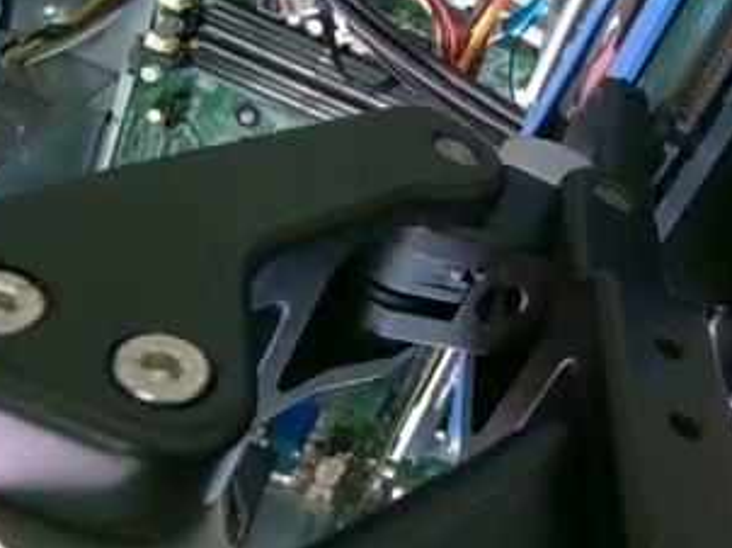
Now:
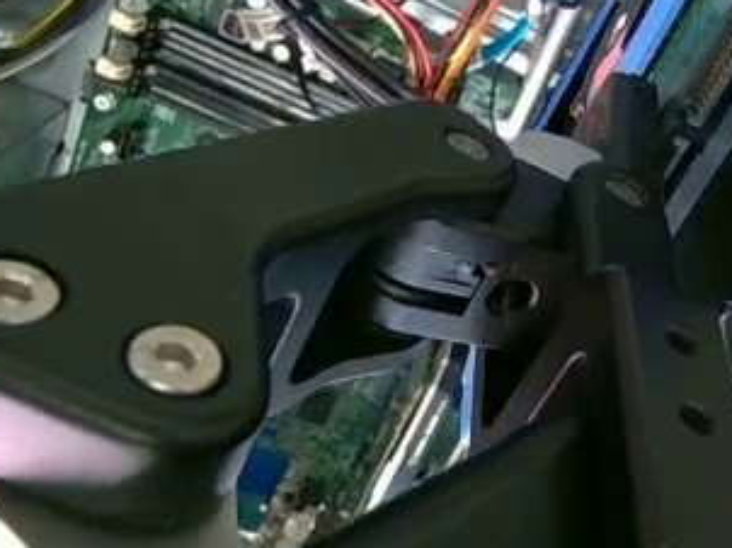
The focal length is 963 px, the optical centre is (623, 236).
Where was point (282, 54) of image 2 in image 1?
[316, 28]
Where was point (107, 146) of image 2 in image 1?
[154, 115]
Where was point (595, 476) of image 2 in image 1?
on the gripper
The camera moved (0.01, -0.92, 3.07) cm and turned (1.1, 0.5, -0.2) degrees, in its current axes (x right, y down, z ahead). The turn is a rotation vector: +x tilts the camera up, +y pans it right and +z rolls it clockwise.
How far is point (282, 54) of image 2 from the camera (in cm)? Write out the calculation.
Same point in image 1: (316, 28)
Lens distortion: small
With the camera's turn undone = (316, 28) rotated by (-1.1, -0.5, 0.2) degrees = (309, 46)
Parallax in x = 309 − 282 = 27 px
Pixels from centre = 309 − 623 = -314 px
Depth = (focal length × move right − pixels from centre × move ahead) / parallax = (963 × 0.01 − (-314) × 3.07) / 27 = (9.63 − (-963.98)) / 27 = 973.61 / 27 = 36.1 cm
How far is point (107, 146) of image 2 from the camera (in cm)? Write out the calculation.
Same point in image 1: (154, 115)
Lens distortion: small
With the camera's turn undone = (154, 115) rotated by (-1.1, -0.5, 0.2) degrees = (145, 132)
Parallax in x = 145 − 107 = 38 px
Pixels from centre = 145 − 623 = -478 px
Depth = (focal length × move right − pixels from centre × move ahead) / parallax = (963 × 0.01 − (-478) × 3.07) / 38 = (9.63 − (-1467.46)) / 38 = 1477.09 / 38 = 38.9 cm
